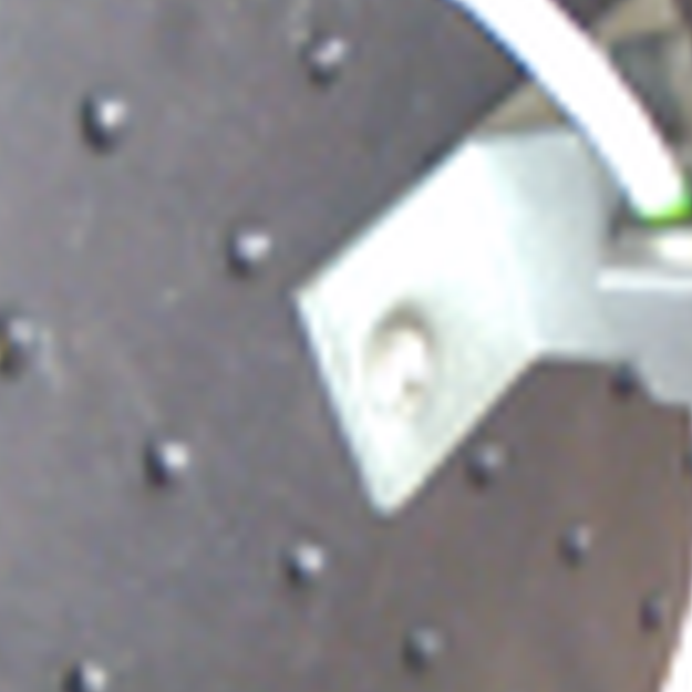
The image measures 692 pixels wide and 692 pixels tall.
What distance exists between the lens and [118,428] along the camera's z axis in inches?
5.65

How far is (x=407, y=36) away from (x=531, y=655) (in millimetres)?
83

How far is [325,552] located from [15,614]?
0.048 metres

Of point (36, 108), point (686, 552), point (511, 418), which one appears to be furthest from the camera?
point (686, 552)

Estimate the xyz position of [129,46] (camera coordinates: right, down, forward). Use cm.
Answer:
(-2.9, -3.0, 14.3)

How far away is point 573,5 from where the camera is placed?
0.617ft

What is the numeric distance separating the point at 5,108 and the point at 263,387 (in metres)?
0.047

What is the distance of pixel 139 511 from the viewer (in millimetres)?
145

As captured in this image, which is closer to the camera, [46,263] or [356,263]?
[46,263]

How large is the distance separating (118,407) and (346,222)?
4.1cm

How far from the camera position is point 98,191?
14.1cm

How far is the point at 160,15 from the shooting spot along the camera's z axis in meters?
0.145

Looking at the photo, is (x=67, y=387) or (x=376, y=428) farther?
(x=376, y=428)

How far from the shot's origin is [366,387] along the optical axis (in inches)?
6.35

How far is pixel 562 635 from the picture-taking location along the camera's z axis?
0.624 feet

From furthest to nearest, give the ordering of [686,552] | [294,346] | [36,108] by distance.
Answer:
[686,552]
[294,346]
[36,108]

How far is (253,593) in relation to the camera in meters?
0.155

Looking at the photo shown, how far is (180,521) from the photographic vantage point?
149 millimetres

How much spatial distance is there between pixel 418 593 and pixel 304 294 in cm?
4.2

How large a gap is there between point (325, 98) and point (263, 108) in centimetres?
1.1

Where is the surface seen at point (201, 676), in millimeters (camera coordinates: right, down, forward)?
(-21, 35, 151)

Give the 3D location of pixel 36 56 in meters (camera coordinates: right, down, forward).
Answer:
(-0.040, -0.028, 0.135)
